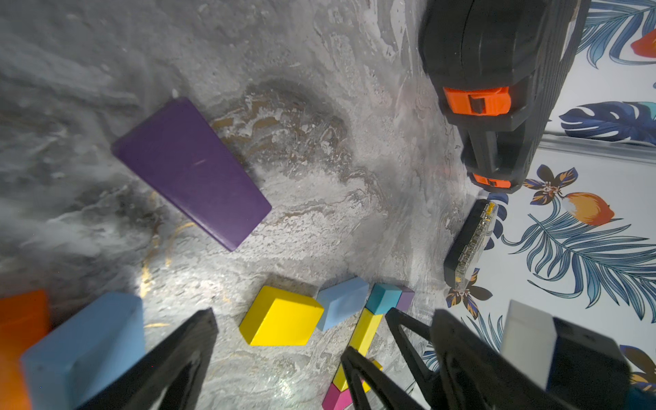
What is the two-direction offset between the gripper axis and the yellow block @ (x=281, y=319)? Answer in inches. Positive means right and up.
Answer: -1.1, -1.9
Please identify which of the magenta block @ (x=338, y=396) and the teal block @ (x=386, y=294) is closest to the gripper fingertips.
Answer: teal block
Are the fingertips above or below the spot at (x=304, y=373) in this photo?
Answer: above
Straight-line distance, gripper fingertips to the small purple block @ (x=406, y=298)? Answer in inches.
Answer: 11.2
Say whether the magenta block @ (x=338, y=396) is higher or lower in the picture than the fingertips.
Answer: lower
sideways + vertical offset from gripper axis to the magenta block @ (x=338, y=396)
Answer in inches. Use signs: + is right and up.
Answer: 0.7, -8.7
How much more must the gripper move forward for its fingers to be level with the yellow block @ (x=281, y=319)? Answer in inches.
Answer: 1.5
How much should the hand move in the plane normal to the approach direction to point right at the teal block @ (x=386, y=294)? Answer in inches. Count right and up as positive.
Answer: 3.0, -5.2
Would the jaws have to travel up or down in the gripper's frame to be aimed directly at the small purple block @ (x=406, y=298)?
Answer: down
